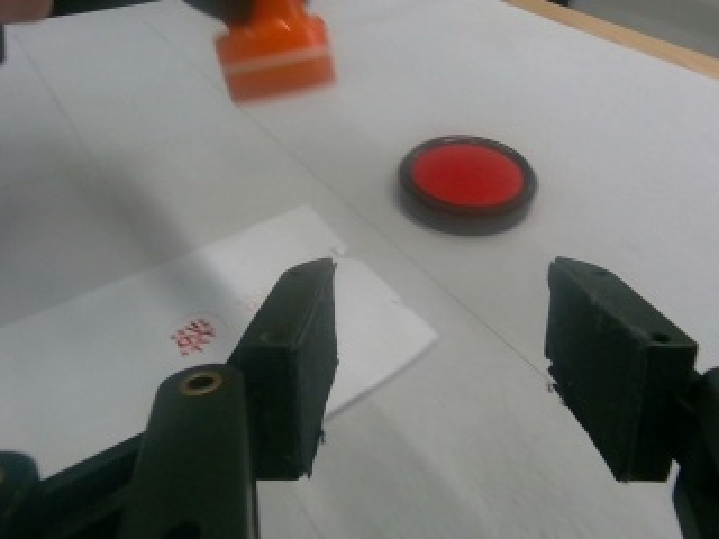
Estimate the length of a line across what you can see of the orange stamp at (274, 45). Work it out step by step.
Physical size ≈ 2.5 cm
Edge pixels: (218, 58), (326, 34)
Apparent size = √((326 - 218)² + (58 - 34)²) = 111 px
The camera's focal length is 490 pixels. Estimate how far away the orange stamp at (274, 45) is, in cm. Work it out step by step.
Depth = focal length · physical size / apparent size = 490 · 2.5 / 111 = 11.0 cm
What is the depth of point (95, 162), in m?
0.265
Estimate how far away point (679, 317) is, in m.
0.196
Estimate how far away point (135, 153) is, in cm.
27.1
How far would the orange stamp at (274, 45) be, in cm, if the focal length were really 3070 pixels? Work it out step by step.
Depth = focal length · physical size / apparent size = 3070 · 2.5 / 111 = 69.1 cm
